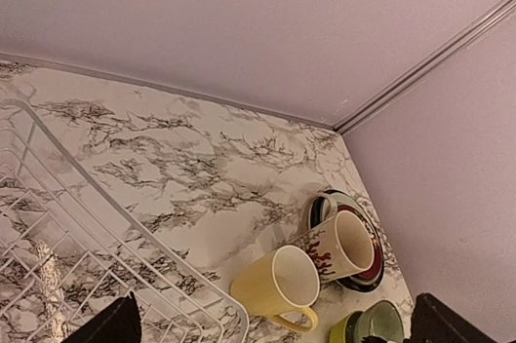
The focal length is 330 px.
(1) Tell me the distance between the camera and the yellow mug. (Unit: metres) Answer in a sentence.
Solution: I'd estimate 0.36m.
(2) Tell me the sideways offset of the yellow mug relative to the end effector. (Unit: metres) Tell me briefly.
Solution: 0.01m left, approximately.
